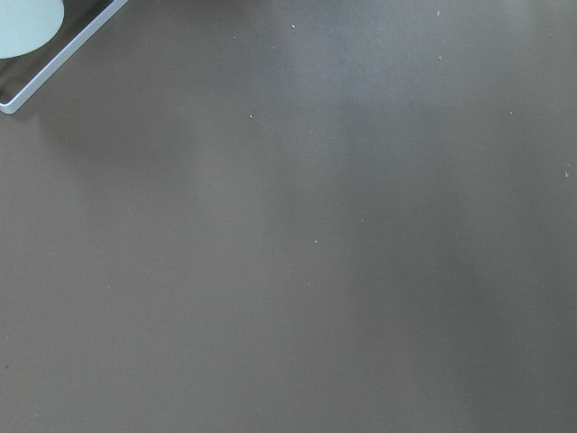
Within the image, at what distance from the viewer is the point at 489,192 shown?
47.2cm

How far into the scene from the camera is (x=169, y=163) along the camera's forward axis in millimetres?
348

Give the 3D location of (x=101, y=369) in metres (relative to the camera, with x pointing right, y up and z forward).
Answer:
(-0.135, -0.108, 0.302)

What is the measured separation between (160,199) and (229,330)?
12.0 cm

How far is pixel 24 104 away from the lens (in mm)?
317

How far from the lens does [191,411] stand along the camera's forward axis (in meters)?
0.318

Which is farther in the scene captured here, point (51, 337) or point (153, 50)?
point (153, 50)

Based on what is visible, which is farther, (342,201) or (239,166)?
(342,201)

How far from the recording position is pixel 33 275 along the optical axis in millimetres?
298

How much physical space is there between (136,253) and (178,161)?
3.31 inches

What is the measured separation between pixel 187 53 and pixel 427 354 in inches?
14.07

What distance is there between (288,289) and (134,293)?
125 mm

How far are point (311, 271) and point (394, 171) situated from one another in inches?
5.54

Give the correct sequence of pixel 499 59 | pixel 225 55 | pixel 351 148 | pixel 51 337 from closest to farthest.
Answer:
pixel 51 337
pixel 225 55
pixel 351 148
pixel 499 59

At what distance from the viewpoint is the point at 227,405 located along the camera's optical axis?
328mm

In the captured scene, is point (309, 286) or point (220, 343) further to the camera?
point (309, 286)

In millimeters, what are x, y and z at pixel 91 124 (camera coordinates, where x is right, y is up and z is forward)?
(-156, 74, 331)

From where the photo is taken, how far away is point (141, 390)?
0.308 m

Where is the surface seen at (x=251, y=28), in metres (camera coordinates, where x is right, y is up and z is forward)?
(-0.035, 0.182, 0.401)

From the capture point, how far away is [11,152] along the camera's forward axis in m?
0.307

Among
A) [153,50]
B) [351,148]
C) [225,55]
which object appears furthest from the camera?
[351,148]

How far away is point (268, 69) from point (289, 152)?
0.273 feet

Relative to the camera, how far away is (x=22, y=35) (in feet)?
0.772
